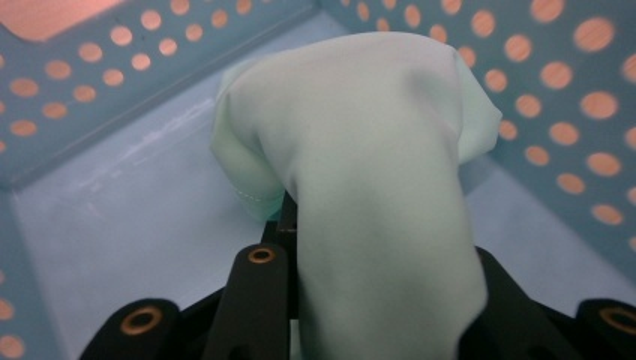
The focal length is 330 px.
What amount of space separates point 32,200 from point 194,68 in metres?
0.102

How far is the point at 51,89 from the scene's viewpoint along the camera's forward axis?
0.143 metres

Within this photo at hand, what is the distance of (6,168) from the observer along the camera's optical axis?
15.3 cm

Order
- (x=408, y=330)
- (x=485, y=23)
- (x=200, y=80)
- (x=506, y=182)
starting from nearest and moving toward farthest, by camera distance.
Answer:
(x=408, y=330) → (x=485, y=23) → (x=506, y=182) → (x=200, y=80)

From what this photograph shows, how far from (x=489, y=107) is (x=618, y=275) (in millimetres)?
85

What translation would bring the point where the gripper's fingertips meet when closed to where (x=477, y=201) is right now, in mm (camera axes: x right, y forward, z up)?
(60, 28, -2)

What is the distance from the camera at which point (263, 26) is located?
184 mm

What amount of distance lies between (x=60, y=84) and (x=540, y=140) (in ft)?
0.661

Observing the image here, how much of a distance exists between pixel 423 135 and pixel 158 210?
127 millimetres

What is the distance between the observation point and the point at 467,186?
14.5 centimetres

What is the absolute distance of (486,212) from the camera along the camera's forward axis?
14.0 centimetres

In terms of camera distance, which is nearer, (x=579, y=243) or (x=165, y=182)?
(x=579, y=243)

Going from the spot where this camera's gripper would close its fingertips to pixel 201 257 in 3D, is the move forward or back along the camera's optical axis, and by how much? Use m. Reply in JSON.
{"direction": "forward", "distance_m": 0.027}

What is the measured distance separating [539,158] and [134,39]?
7.17 inches

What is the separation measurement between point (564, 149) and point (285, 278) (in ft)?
0.361

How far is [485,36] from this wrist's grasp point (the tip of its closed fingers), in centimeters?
7.8

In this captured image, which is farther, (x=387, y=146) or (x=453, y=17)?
(x=453, y=17)

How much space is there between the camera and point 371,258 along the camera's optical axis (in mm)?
65

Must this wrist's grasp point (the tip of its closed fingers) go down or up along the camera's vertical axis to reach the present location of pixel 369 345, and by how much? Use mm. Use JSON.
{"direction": "down", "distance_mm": 25}

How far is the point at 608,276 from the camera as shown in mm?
126

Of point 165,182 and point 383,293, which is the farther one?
point 165,182

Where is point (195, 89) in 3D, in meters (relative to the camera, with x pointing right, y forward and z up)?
(-0.067, 0.177, 0.050)

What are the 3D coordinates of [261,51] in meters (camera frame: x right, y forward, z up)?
(-0.032, 0.184, 0.073)

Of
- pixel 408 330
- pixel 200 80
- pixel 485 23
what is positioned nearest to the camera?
pixel 408 330

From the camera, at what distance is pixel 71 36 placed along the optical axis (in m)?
0.134

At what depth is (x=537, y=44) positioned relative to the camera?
0.102m

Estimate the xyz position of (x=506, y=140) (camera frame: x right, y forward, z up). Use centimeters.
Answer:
(7.8, 13.4, 1.7)
